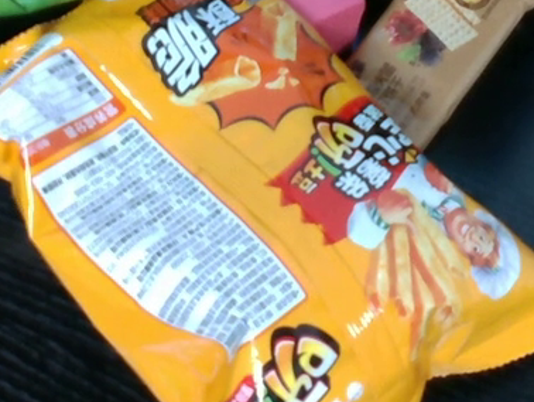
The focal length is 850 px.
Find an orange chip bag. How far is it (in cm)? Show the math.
Pixel: (216, 197)
Opposite edges: (112, 344), (366, 91)
Apparent size = √((366 - 112)² + (344 - 91)²) = 359 px
Real size ≈ 13.3 cm
Distance = focal length · real size / apparent size = 850 · 13.3 / 359 = 31.5 cm
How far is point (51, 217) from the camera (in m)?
0.293
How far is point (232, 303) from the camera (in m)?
0.281
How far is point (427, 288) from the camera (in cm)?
29.5
